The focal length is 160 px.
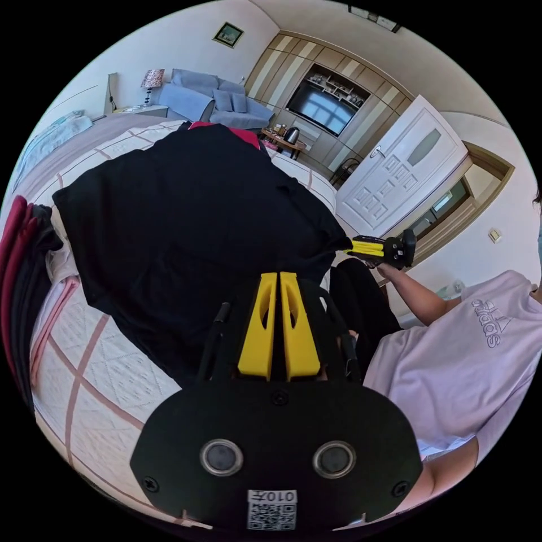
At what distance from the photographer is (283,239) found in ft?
1.141

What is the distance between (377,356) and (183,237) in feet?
1.745

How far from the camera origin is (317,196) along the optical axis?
55.5 cm

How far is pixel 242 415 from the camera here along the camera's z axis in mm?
40

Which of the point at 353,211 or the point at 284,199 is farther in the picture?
the point at 353,211

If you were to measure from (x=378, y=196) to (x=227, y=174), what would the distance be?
2175mm

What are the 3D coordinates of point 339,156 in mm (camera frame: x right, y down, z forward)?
(1447, -2626, 2662)

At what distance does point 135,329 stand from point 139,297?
45 millimetres

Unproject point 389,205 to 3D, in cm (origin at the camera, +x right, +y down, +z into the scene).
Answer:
(160.1, -97.4, 168.4)

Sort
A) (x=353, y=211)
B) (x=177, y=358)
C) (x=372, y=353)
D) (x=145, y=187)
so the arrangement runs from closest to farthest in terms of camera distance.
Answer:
(x=177, y=358) → (x=145, y=187) → (x=372, y=353) → (x=353, y=211)

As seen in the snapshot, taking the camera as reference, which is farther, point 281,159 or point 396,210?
point 396,210

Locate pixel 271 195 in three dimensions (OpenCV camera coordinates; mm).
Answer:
(-5, -229, 412)

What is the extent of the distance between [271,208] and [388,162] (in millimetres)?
2123

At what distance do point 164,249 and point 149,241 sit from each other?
3.3 centimetres

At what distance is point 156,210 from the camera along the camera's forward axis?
24.5 centimetres

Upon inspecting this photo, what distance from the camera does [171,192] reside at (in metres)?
0.281

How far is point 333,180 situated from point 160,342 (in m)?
3.436

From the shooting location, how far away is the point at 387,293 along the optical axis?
1476 mm

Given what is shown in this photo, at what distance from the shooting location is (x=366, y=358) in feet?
1.189

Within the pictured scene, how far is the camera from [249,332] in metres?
0.077

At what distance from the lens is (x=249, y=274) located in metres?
0.266

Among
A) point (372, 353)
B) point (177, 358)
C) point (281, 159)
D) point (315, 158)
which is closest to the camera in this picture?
point (177, 358)

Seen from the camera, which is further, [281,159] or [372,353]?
[281,159]
